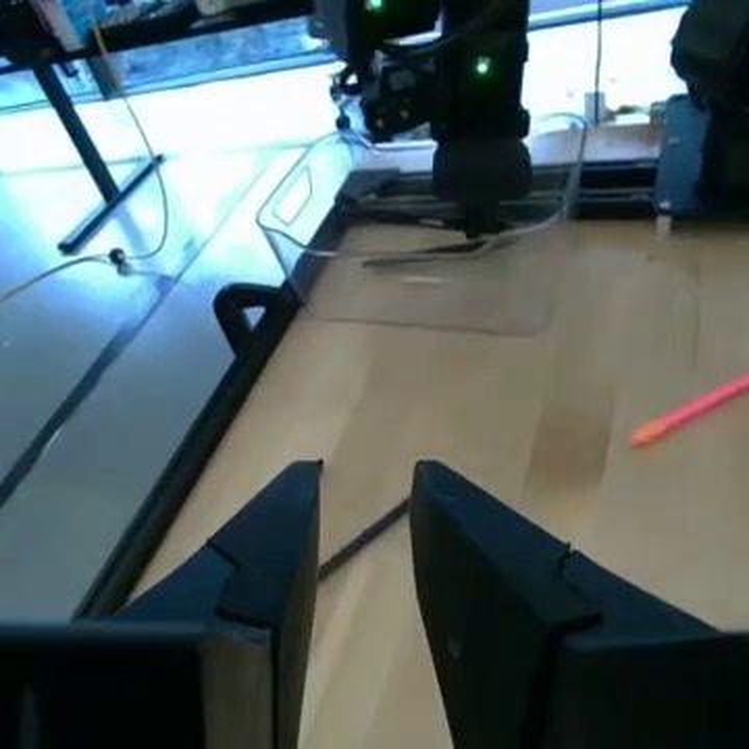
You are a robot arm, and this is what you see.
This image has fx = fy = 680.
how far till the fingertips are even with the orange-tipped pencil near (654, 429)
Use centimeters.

30.7 centimeters

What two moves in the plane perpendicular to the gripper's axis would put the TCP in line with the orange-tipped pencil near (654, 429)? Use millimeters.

right: 217 millimeters; down: 125 millimeters

